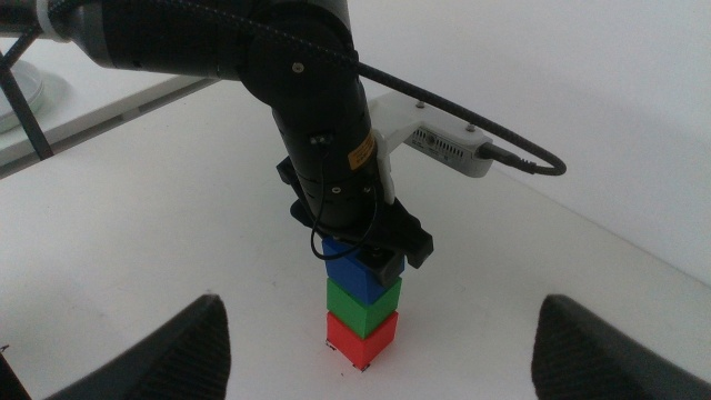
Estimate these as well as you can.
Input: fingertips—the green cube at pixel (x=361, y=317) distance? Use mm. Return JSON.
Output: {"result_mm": 330}
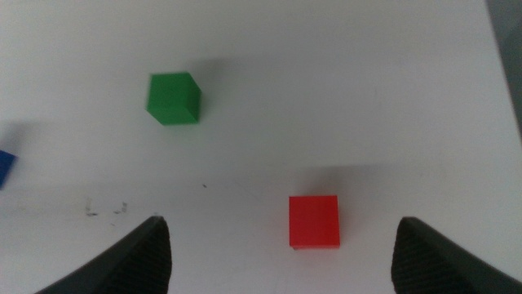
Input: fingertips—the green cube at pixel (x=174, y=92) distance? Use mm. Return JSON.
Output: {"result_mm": 363}
